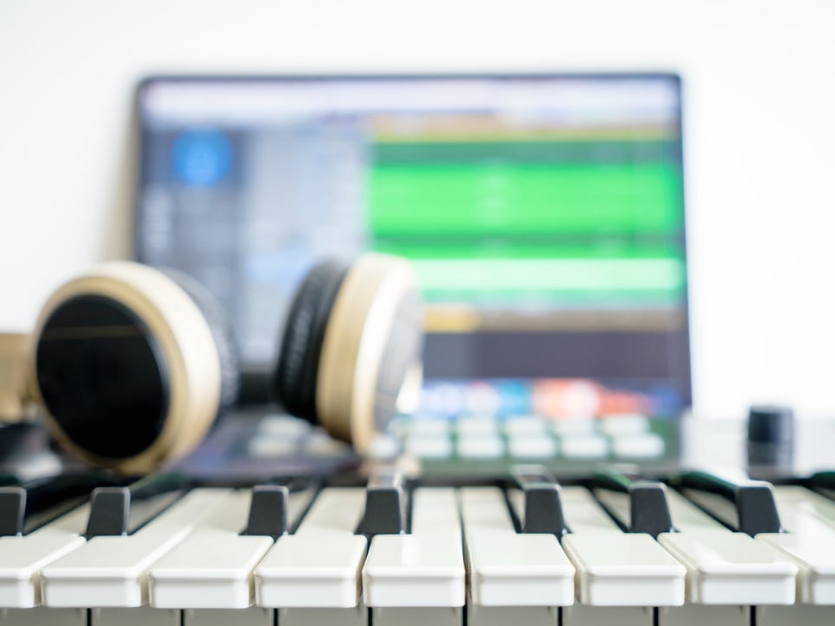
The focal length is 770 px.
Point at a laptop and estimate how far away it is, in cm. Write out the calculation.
Pixel: (471, 231)
Edge pixels: (140, 140), (686, 318)
Span in pixels = √((686 - 140)² + (318 - 140)²) = 574 px
Physical span ≈ 35.5 cm
Distance from the camera = focal length · physical span / span in pixels = 770 · 35.5 / 574 = 47.6 cm
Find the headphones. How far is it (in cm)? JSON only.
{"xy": [187, 369], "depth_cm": 25.0}
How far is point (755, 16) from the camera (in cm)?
50.8
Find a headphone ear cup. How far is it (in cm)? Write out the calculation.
Pixel: (131, 365)
Edge pixels: (127, 262), (136, 471)
Span in pixels = √((136 - 127)² + (471 - 262)²) = 209 px
Physical span ≈ 7.0 cm
Distance from the camera = focal length · physical span / span in pixels = 770 · 7.0 / 209 = 25.8 cm
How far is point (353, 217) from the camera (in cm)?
47.9
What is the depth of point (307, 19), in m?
0.515
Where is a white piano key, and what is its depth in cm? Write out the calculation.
Pixel: (122, 559)
Edge pixels: (46, 605), (225, 493)
Span in pixels = √((225 - 46)² + (605 - 493)²) = 211 px
Physical span ≈ 4.9 cm
Distance from the camera = focal length · physical span / span in pixels = 770 · 4.9 / 211 = 17.9 cm
